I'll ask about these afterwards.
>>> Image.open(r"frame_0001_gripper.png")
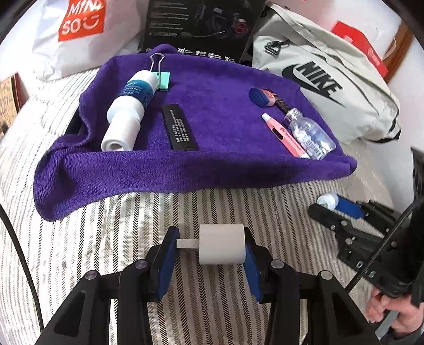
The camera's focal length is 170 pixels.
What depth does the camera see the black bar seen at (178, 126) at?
about 15.9 cm

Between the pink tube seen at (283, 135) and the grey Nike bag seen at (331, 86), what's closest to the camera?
the pink tube

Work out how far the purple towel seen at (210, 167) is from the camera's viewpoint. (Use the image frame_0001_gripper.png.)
about 12.5 cm

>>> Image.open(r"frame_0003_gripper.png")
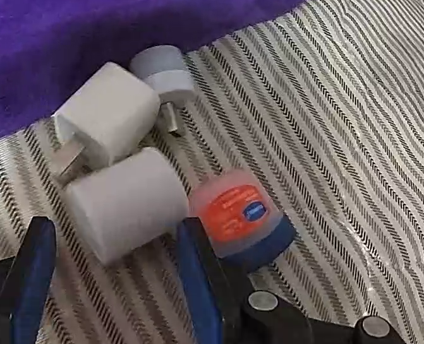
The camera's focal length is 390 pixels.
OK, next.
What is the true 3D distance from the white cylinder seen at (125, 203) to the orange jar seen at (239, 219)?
about 4.1 cm

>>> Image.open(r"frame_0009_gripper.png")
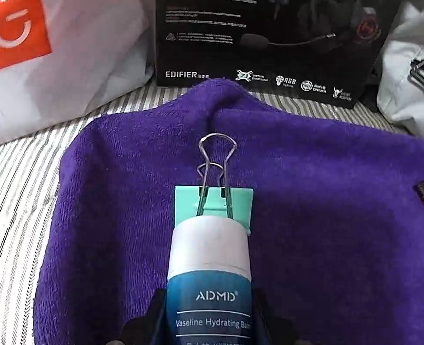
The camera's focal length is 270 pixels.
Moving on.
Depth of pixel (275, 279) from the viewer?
about 12.8 cm

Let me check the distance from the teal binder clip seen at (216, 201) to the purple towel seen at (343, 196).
about 9.4 cm

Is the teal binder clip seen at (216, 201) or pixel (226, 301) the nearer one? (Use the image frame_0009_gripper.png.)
pixel (226, 301)

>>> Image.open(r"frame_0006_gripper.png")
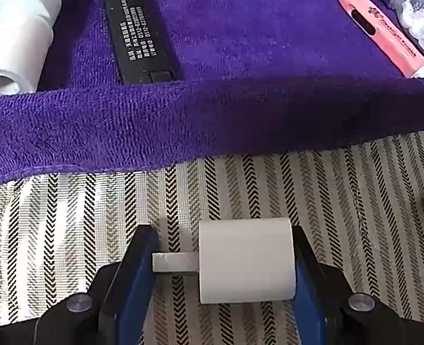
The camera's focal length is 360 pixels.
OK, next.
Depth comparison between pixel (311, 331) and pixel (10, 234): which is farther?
pixel (10, 234)

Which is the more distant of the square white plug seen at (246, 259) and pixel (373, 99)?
pixel (373, 99)

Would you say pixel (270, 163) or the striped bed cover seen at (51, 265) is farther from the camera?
pixel (270, 163)

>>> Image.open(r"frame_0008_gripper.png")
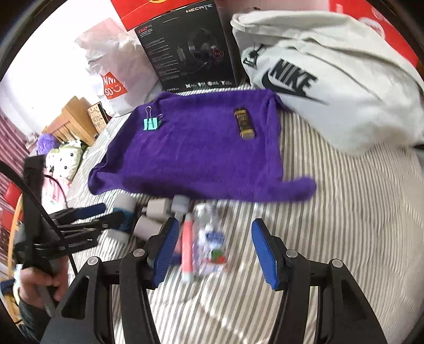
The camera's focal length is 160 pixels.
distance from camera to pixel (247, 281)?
about 15.4 cm

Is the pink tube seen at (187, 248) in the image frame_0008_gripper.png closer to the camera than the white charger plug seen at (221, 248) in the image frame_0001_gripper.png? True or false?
false

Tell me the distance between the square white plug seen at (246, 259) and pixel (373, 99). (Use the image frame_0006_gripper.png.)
about 7.7 cm

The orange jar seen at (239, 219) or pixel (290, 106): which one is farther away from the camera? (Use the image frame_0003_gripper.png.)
pixel (290, 106)

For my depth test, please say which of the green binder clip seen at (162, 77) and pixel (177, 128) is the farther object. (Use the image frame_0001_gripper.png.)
the green binder clip seen at (162, 77)

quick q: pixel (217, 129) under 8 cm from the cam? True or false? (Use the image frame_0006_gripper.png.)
false

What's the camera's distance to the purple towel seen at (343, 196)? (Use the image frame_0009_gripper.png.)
about 17.0 cm

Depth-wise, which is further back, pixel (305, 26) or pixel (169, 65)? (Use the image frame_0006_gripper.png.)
pixel (305, 26)

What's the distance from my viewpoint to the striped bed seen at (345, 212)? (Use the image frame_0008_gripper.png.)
about 16.0 cm

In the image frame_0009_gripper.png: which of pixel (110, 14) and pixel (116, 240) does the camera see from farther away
pixel (110, 14)

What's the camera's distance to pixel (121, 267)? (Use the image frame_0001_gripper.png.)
about 9.6 cm

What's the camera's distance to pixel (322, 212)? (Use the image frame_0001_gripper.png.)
about 14.9 cm

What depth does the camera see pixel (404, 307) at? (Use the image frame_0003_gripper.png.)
about 16.0 cm

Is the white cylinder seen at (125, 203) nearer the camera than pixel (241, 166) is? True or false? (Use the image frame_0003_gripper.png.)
true

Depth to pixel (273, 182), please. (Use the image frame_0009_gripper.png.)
about 17.1 cm

